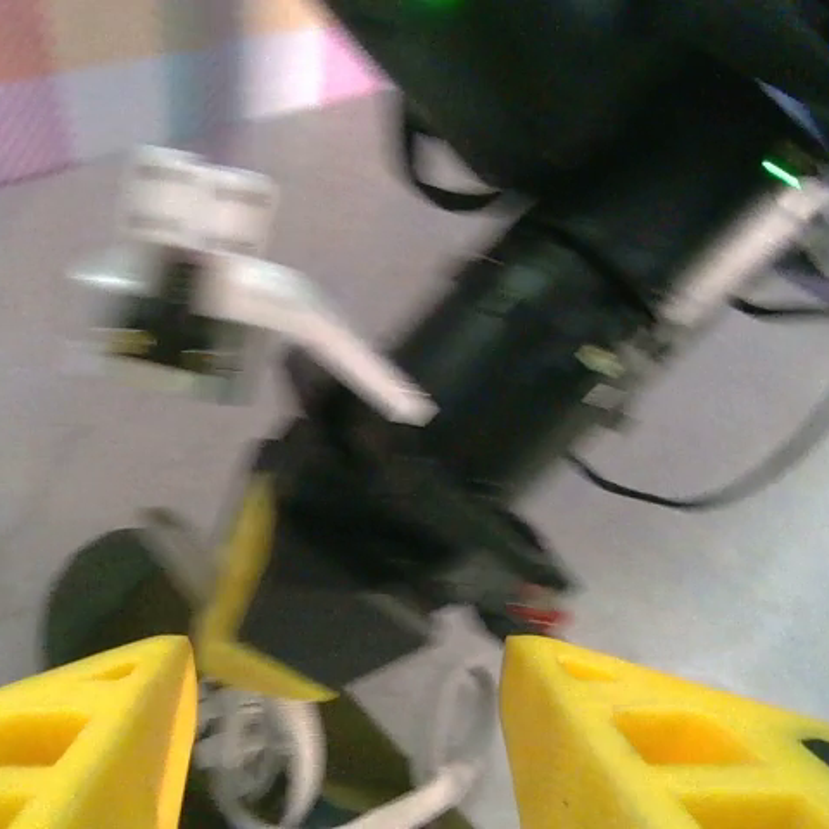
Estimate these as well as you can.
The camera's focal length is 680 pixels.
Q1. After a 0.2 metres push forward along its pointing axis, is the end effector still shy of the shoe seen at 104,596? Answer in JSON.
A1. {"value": false}

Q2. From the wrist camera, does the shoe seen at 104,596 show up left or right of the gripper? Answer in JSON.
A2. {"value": "left"}

